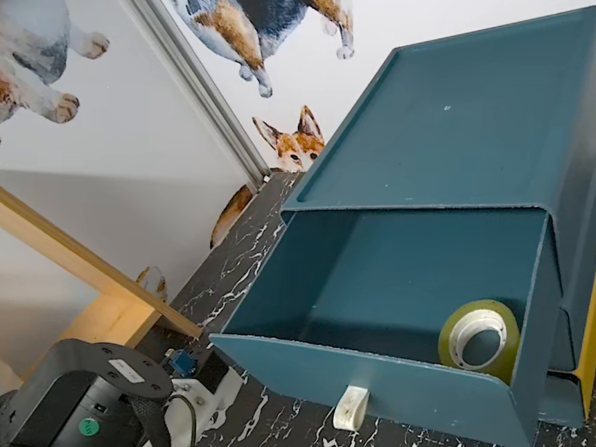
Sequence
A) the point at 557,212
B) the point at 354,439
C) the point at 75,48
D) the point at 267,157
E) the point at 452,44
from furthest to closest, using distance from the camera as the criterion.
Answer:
the point at 267,157, the point at 75,48, the point at 354,439, the point at 452,44, the point at 557,212

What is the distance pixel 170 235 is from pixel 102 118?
19.0 cm

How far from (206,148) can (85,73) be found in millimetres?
203

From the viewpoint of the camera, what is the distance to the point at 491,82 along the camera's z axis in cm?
32.3

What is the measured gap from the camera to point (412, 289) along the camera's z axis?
1.030 ft

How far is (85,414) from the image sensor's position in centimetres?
31.3

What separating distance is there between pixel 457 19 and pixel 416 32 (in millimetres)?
57

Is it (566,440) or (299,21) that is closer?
(566,440)

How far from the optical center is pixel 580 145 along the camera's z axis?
25.0 centimetres

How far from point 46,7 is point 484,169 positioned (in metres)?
0.68

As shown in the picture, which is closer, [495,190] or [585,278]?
[495,190]

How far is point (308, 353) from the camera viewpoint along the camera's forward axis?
24.2 centimetres

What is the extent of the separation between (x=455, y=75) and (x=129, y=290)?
17.93 inches

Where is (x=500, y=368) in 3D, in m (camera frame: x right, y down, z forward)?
(0.106, 0.071, 0.222)

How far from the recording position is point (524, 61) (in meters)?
0.32

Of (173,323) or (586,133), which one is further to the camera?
(173,323)

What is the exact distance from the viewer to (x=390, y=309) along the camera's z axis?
1.028ft

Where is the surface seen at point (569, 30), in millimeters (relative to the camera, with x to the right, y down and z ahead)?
(196, -132, 316)

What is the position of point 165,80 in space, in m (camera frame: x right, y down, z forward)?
(-0.195, -0.208, 0.863)

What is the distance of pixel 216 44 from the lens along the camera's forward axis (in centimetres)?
82.9

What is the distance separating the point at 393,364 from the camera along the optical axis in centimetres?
20.3

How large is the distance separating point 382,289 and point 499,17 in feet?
1.19

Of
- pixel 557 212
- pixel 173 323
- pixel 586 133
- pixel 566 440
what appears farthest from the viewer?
pixel 173 323
